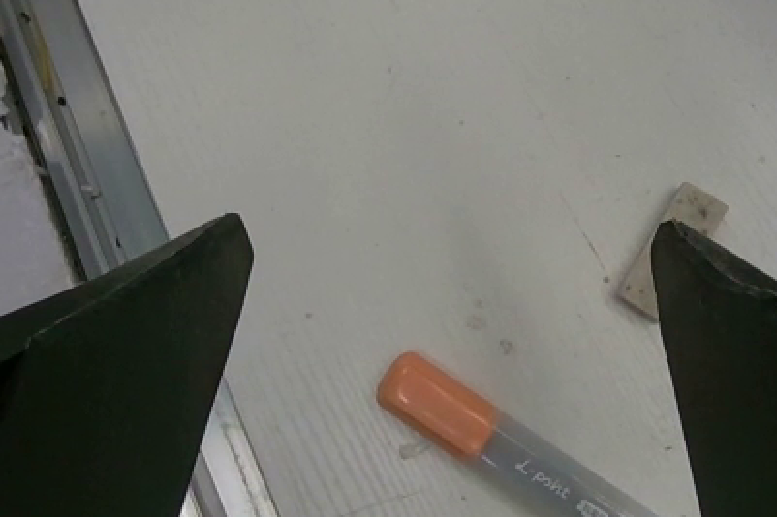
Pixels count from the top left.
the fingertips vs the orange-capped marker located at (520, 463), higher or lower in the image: higher
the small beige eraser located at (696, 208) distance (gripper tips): 178 millimetres
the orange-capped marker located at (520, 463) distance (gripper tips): 158 millimetres
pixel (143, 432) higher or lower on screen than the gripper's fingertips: lower
